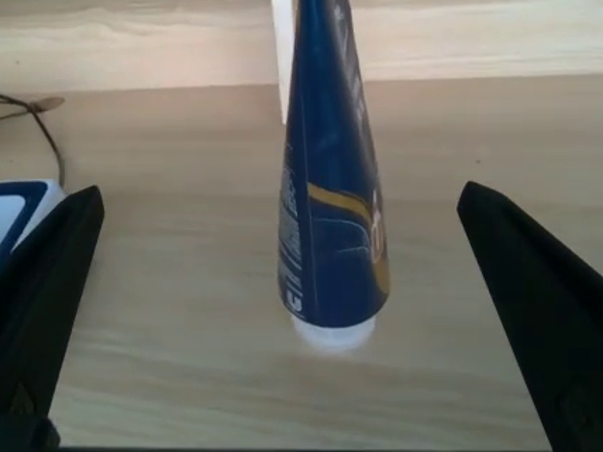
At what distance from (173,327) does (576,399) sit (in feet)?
0.74

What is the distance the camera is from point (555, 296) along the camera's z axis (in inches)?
3.42

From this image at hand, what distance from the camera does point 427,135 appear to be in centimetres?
40.4

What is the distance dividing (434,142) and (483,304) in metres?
0.17

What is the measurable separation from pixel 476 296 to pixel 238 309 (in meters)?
0.14

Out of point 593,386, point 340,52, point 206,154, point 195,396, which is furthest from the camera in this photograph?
point 206,154

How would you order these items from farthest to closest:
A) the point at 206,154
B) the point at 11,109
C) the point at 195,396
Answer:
the point at 11,109 > the point at 206,154 > the point at 195,396

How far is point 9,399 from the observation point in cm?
6.7

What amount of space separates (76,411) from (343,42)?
220 millimetres

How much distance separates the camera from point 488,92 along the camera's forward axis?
0.45 m

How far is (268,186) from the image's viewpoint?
0.37m

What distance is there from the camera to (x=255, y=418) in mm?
224

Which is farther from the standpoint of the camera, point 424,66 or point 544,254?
point 424,66

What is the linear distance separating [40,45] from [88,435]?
0.51 metres

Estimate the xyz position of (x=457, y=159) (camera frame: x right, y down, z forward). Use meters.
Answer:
(0.120, -0.052, 0.374)

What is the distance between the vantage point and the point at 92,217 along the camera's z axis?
104 mm

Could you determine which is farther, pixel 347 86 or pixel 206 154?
pixel 206 154

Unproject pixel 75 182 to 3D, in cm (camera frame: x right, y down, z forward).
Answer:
(-20.8, -4.0, 40.2)

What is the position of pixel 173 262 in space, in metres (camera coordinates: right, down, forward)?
(-0.088, 0.026, 0.311)

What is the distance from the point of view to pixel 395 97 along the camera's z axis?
0.46 metres

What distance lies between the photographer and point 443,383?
235 millimetres

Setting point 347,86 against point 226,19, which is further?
point 226,19

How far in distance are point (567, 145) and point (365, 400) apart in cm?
27.0
